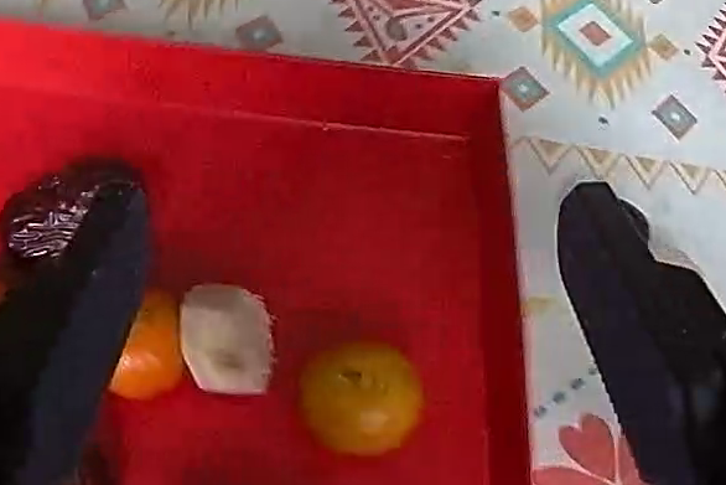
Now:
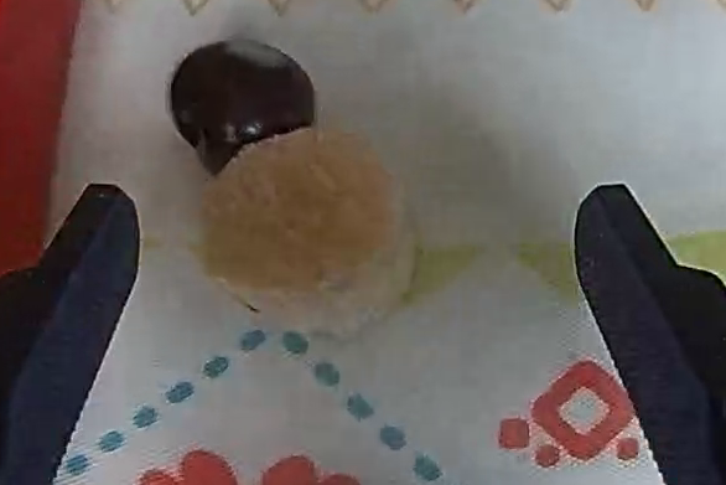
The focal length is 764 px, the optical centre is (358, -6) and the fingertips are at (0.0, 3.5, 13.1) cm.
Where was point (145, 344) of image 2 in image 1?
[554, 359]
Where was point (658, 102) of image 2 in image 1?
out of view
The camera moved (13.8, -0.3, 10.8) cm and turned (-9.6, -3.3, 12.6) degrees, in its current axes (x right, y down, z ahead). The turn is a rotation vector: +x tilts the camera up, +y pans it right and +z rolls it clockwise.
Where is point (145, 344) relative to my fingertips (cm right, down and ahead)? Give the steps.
Match in image 1: (554, 359)
Lens distortion: too large to triangulate
Depth ≈ 12.8 cm
Right of the camera ≈ -4.0 cm
Down from the camera ≈ 6.5 cm
Offset = (right, down, depth) - fingertips = (-4.0, 6.5, 12.8) - (0.0, 3.5, 13.1) = (-4.0, 3.0, -0.3) cm
Would the fingertips close on that exact spot? no
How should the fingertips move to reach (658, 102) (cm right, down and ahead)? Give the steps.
Match in image 1: out of view, so can't triangulate
Depth ≈ 15.3 cm
Right of the camera ≈ 6.4 cm
Down from the camera ≈ 2.3 cm
Offset = (right, down, depth) - fingertips = (6.4, 2.3, 15.3) - (0.0, 3.5, 13.1) = (6.4, -1.2, 2.2) cm
Would the fingertips close on that exact spot? no
